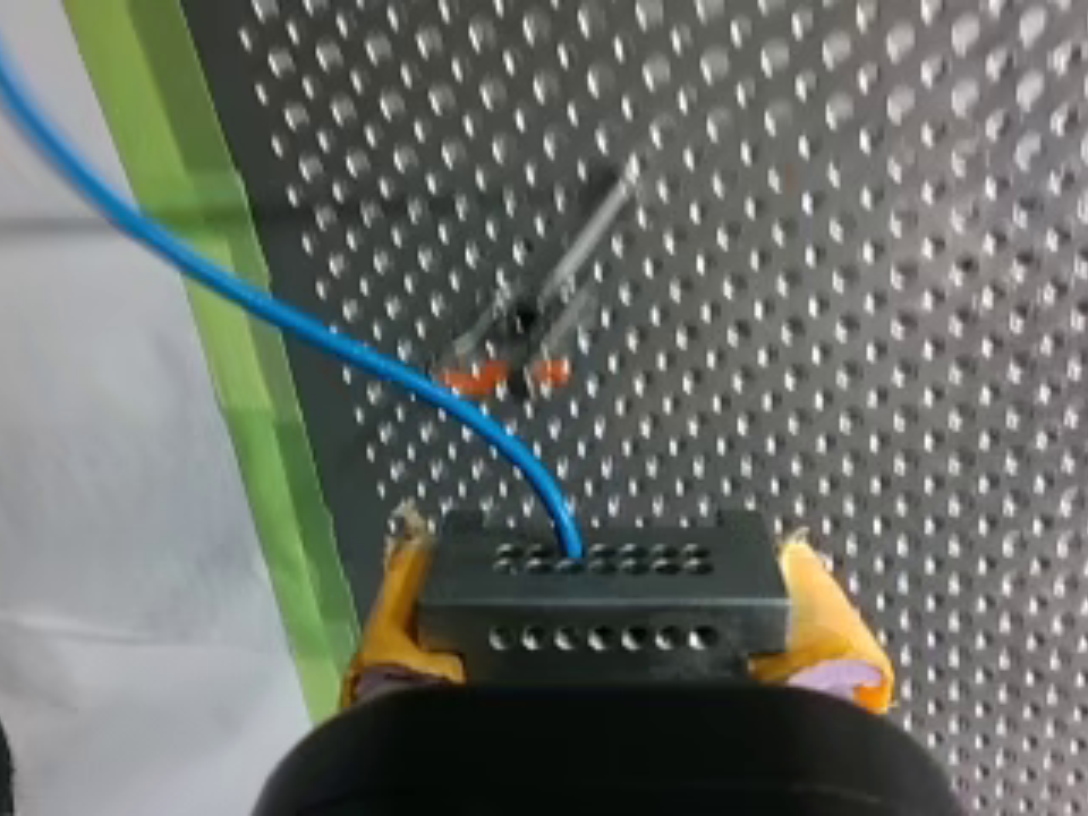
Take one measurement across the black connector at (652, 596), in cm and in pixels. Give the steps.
Physical size ≈ 4.1 cm
Edges: (419, 596), (787, 596)
Size in pixels = 787 - 419 = 368 px
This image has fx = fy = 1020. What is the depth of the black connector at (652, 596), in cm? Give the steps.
Depth = focal length × physical size / size in pixels = 1020 × 4.1 / 368 = 11.4 cm
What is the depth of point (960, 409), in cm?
39.3
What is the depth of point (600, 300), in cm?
40.0
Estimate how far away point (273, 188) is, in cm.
40.9
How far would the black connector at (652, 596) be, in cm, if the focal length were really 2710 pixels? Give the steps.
Depth = focal length × physical size / size in pixels = 2710 × 4.1 / 368 = 30.2 cm
